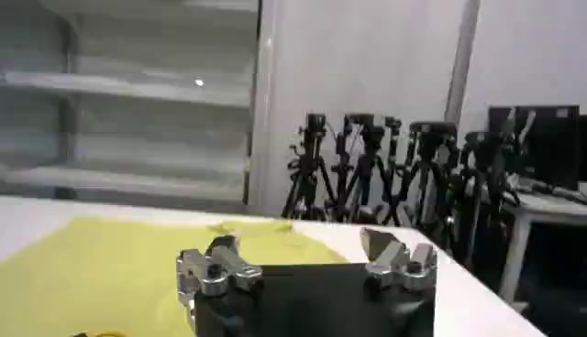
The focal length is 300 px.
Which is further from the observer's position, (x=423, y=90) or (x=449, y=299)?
(x=423, y=90)

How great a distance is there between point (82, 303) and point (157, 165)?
1.21 metres

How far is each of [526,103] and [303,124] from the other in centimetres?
135.1

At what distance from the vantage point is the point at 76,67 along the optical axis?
144.1 centimetres

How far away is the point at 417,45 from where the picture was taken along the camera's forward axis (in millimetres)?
1716

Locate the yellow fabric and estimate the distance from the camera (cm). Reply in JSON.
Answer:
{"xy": [92, 269], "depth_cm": 43.6}

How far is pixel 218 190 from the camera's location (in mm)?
1181

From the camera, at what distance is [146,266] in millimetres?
458

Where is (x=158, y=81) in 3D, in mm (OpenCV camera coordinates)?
(-684, -454, 1486)

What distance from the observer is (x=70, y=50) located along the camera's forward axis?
142.0cm

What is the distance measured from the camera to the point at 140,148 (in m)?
1.50

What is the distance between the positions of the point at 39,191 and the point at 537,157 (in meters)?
2.26

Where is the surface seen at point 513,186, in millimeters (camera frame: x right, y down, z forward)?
(1175, 66, 1636)

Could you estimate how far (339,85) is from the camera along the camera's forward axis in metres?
1.72

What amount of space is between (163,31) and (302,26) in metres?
0.70

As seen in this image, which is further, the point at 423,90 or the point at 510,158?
the point at 423,90

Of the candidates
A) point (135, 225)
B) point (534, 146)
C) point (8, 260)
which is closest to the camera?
point (8, 260)

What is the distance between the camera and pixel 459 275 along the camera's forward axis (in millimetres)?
533
